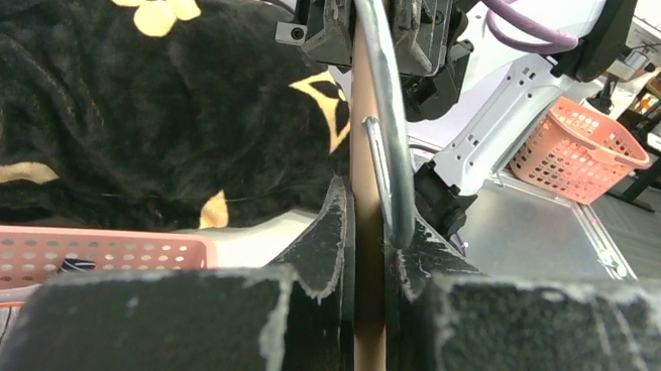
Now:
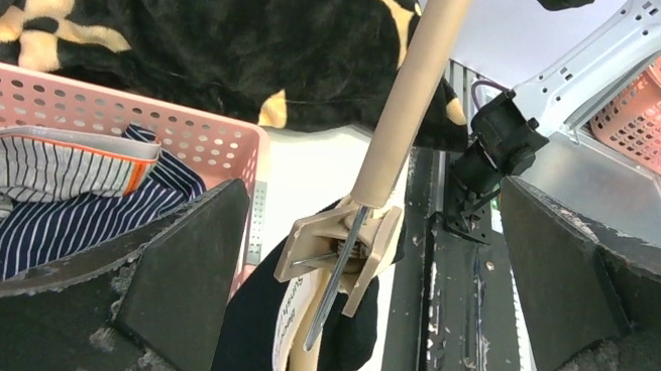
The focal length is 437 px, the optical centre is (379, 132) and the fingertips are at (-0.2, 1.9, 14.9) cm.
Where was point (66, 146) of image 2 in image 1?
[3, 306]
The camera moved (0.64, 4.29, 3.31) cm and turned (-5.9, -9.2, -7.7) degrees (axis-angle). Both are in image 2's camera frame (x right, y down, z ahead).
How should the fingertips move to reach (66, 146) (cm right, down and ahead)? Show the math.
Same point in image 1: (3, 306)
Lens distortion: small
With the camera's turn undone = (3, 306) rotated by (5.9, 9.2, 7.7) degrees = (105, 200)
Disparity in y = 200 − 146 = 54 px
Pixels from centre = 200 − 132 = 68 px
Depth = (focal length × move down − pixels from centre × move ahead) / disparity = (437 × 4.29 − 68 × 3.31) / 54 = (1874.73 − 225.08) / 54 = 1649.65 / 54 = 30.5 cm
Right of the camera ≈ -22.2 cm
Down from the camera ≈ 1.0 cm
Offset = (right, down, depth) − fingertips = (-22.2, 1.0, 30.5) − (-0.2, 1.9, 14.9) = (-22.0, -0.9, 15.6) cm
If I closed now, would that point be between the fingertips? no
